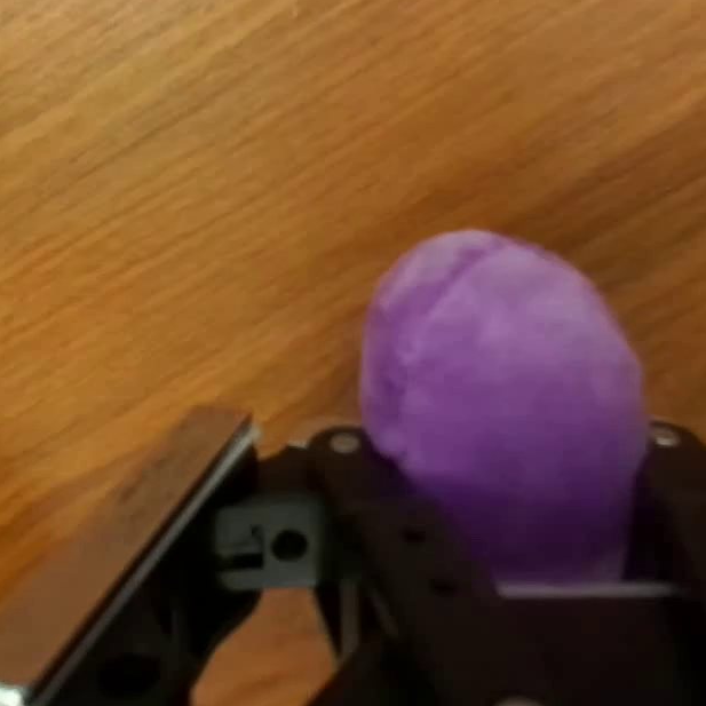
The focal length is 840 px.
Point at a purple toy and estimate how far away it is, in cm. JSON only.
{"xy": [500, 369], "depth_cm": 12.1}
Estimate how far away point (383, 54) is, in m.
0.171
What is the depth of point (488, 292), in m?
0.126
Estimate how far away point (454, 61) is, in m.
0.170
